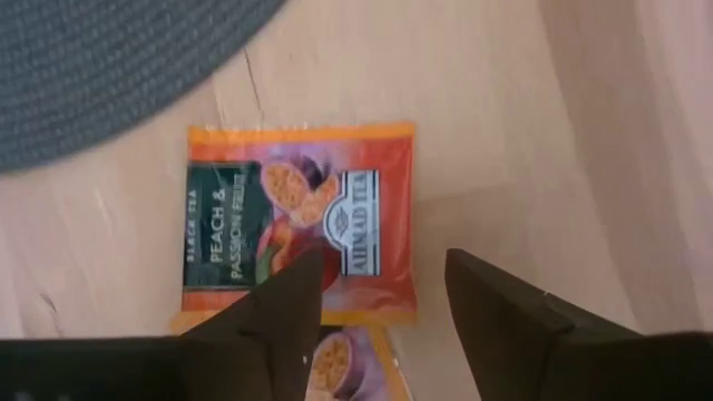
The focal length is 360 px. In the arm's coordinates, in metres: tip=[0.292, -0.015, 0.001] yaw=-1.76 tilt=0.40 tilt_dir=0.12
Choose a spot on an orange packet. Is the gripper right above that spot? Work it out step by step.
Orange packet: at (298, 223)
Where the gripper would land: (388, 260)
Error right in the picture ~ -0.030 m
Error up in the picture ~ 0.012 m
Picture right, in the arm's axes = (cos(yaw), sin(yaw)) = (cos(-1.76), sin(-1.76)) = (-0.188, -0.982)
Picture up, in the arm's axes = (-sin(yaw), cos(yaw)) = (0.982, -0.188)
Move = error right * picture right + error up * picture up = -0.030 * (-0.188, -0.982) + 0.012 * (0.982, -0.188) = (0.017, 0.027) m
Target = tip + move = (0.292, -0.015) + (0.017, 0.027) = (0.309, 0.012) m
Length of the move = sqrt(0.017**2 + 0.027**2) = 0.032 m
Lined up (within 0.02 m)? 0.032 >= 0.02, so no
